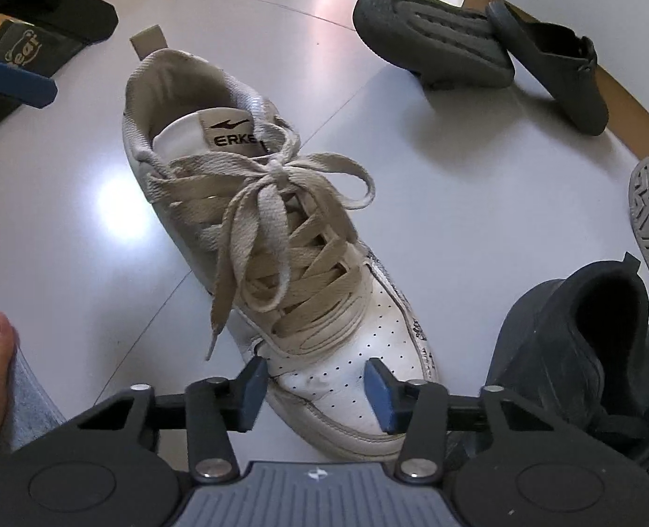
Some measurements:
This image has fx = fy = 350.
the surface at (433,84) minus the surface at (433,31) depth	8.1 cm.
the surface at (363,154) minus the surface at (456,387) depth	7.7 cm.
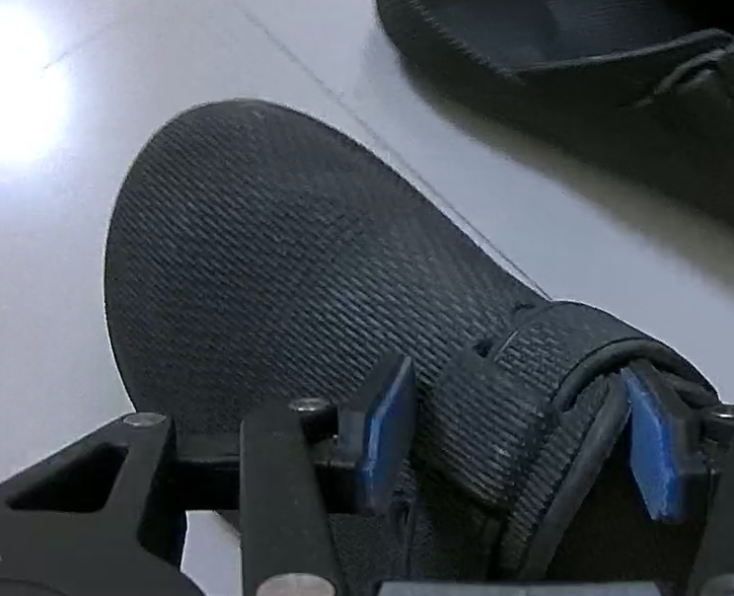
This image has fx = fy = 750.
the surface at (66,117) minus the surface at (301,314) depth	13.5 cm.
the surface at (59,241) minus the surface at (409,494) depth	13.8 cm.
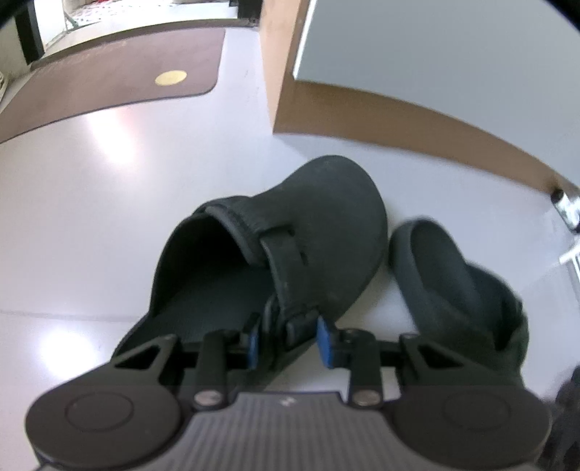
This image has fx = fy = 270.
the surface at (270,166) minus the surface at (75,347) depth	12.3 cm.
the surface at (428,118) minus the surface at (112,329) depth	11.6 cm.
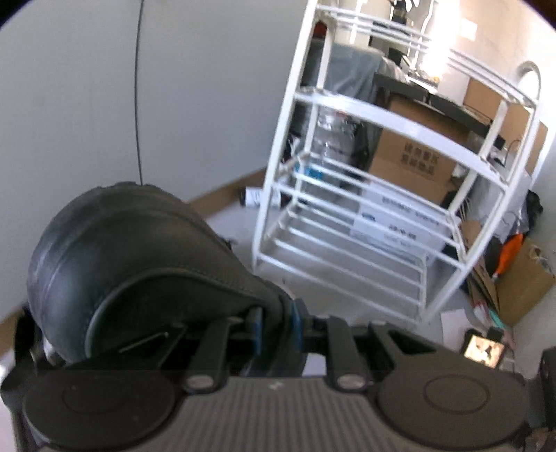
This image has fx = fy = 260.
the surface at (456,223) minus the surface at (92,266) depth	45.5 cm.
the surface at (260,217) minus the surface at (83,262) depth	49.2 cm.
